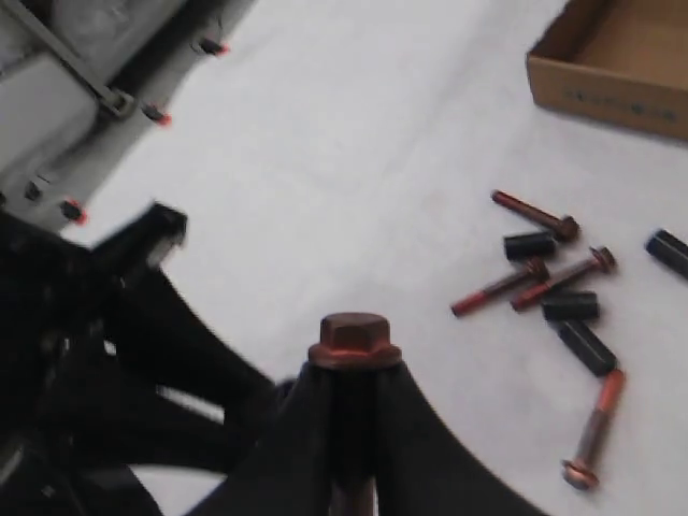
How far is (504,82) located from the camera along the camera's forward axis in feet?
1.630

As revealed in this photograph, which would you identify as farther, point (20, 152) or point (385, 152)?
point (20, 152)

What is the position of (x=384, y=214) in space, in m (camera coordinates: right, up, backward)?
(0.033, 0.019, -0.477)

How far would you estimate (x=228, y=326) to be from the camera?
48.8cm

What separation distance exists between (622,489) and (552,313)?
0.353ft

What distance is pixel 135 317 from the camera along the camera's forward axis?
18.3 cm

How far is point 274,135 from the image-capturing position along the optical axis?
1.983 feet

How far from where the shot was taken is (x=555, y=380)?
345 mm

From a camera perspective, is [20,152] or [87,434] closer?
[87,434]

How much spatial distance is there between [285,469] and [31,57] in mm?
2720

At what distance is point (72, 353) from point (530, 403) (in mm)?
280

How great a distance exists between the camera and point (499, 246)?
1.349 feet

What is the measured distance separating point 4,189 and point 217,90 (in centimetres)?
235.9

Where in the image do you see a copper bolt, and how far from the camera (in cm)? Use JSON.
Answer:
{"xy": [354, 340], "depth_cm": 10.5}

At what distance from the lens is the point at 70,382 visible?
16.3 cm

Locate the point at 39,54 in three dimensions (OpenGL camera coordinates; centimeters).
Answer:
(-132.8, 77.8, -228.9)

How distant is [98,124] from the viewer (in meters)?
2.480

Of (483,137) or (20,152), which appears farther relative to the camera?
(20,152)
